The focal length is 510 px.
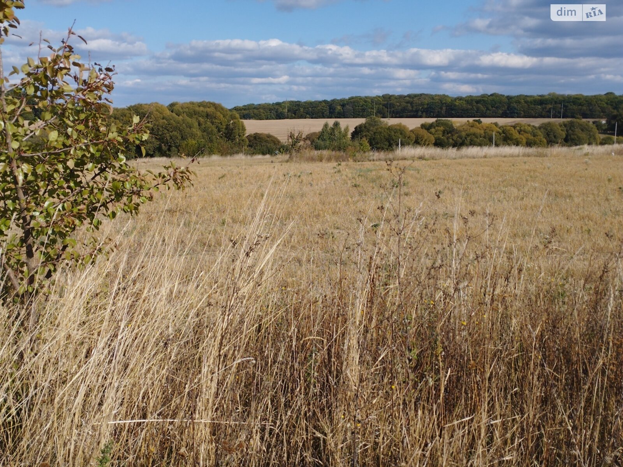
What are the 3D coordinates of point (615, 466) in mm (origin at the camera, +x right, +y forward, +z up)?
(1404, 2352, -1077)

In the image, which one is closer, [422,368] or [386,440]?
[386,440]

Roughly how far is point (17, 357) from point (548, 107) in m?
72.6

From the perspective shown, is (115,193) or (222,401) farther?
(115,193)

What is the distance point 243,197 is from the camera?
12.0 metres

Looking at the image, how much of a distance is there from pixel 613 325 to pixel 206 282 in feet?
9.10

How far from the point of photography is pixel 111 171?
338cm

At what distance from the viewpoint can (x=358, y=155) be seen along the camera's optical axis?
86.6ft

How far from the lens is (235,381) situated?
9.38ft

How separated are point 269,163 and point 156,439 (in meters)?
24.6

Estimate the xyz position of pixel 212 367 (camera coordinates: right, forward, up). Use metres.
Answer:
(-0.53, 2.70, -0.71)

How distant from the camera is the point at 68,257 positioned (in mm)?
2924

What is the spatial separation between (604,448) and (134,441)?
7.52 ft

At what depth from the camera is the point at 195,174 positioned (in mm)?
3678

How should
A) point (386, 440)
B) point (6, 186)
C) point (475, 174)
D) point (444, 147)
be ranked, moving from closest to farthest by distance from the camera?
point (386, 440) < point (6, 186) < point (475, 174) < point (444, 147)

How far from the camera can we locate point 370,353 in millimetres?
2965

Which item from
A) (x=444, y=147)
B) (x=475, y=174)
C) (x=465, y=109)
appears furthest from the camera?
(x=465, y=109)

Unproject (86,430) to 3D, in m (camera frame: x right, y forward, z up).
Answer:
(-1.01, 2.29, -0.88)

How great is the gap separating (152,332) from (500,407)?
2.01 meters

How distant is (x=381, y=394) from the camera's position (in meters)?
2.63

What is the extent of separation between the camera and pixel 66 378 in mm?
2646

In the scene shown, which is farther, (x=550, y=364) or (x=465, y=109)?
(x=465, y=109)

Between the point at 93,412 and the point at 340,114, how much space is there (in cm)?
7711
